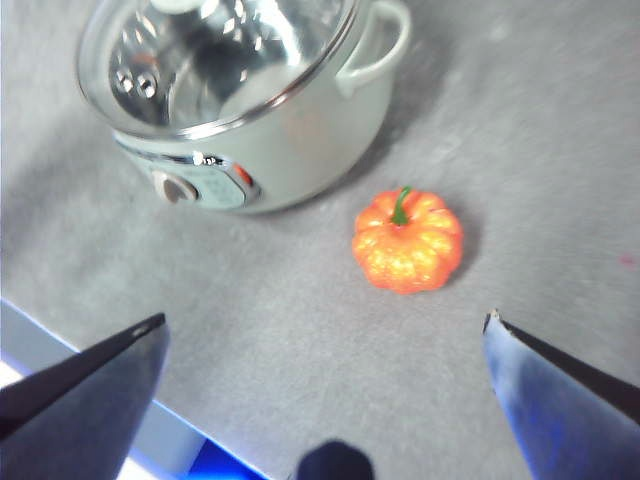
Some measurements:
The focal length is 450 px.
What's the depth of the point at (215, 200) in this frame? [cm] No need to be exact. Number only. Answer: 37
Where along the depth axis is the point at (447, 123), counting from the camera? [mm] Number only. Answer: 411
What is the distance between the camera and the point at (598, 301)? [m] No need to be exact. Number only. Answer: 0.32
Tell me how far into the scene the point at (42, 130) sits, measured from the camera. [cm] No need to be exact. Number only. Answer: 56
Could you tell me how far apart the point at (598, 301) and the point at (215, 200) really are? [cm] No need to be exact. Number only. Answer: 30
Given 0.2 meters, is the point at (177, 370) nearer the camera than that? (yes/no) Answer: no
